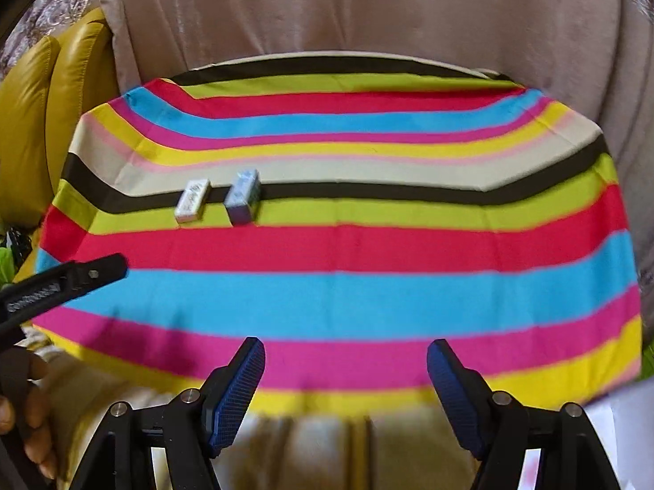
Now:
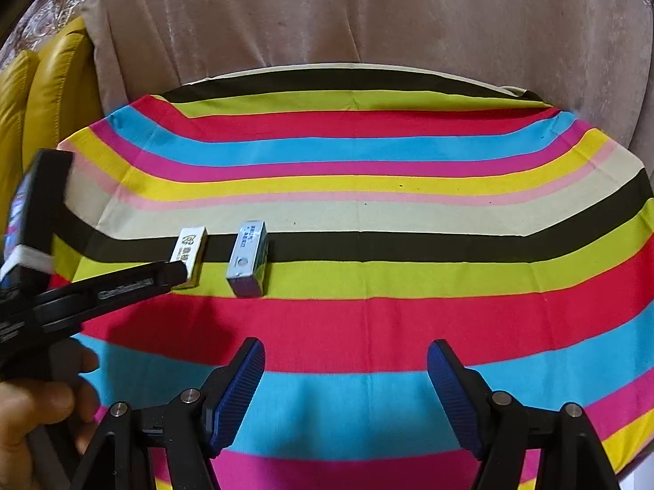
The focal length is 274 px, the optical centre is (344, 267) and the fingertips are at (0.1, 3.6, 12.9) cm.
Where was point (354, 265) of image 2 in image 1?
[328, 202]
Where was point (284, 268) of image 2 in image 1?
[271, 204]
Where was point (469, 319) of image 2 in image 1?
[423, 244]
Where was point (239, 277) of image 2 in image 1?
[236, 206]
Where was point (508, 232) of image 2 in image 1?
[469, 186]
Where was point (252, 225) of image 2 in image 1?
[248, 171]
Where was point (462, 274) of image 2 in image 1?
[420, 212]
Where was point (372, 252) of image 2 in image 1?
[346, 196]
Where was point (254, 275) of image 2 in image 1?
[248, 205]
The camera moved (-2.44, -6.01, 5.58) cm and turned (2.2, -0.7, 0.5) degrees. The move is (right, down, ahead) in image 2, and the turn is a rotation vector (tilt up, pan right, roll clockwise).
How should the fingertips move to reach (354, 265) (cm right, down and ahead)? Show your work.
Match in image 1: (328, 202)
Lens distortion: small
With the camera's turn undone = (328, 202) rotated by (-2.2, 0.7, -0.5) degrees = (331, 213)
Shift in y = 213 − 265 = -52 px
Pixels from centre = 213 − 267 = -54 px
Depth = (focal length × move down − pixels from centre × move ahead) ÷ shift = (274 × (-6.01) − (-54) × 5.58) ÷ (-52) = (-1646.74 − (-301.32)) ÷ (-52) = -1345.42 ÷ (-52) = 25.9 cm
Right of the camera = (x − centre x) × depth ÷ focal length = (354 − 344) × 25.9 ÷ 274 = 0.9 cm
Down from the camera = (y − centre y) × depth ÷ focal length = (265 − 267) × 25.9 ÷ 274 = -0.2 cm
Offset = (right, down, depth) − fingertips = (0.9, -0.2, 25.9) − (0.1, 3.6, 12.9) = (0.8, -3.8, 13.0) cm
Between the fingers? no
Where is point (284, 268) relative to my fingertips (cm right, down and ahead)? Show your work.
Match in image 1: (271, 204)
Lens distortion: small
With the camera's turn undone = (271, 204) rotated by (-2.2, 0.7, -0.5) degrees = (275, 216)
Shift in y = 216 − 268 = -52 px
Pixels from centre = 216 − 267 = -51 px
Depth = (focal length × move down − pixels from centre × move ahead) ÷ shift = (274 × (-6.01) − (-51) × 5.58) ÷ (-52) = (-1646.74 − (-284.58)) ÷ (-52) = -1362.16 ÷ (-52) = 26.2 cm
Right of the camera ≈ -5.9 cm
Down from the camera ≈ 0.0 cm
Offset = (right, down, depth) − fingertips = (-5.9, 0.0, 26.2) − (0.1, 3.6, 12.9) = (-6.0, -3.6, 13.3) cm
Between the fingers? no
